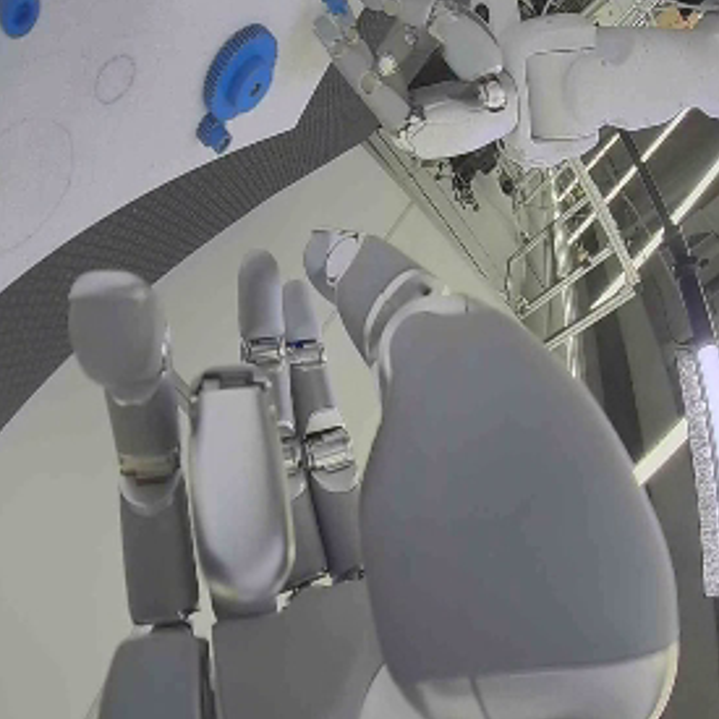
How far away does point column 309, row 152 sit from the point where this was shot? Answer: 20.1in
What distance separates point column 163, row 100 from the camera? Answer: 7.1in
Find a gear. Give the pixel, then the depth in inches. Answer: column 244, row 69, 8.1in
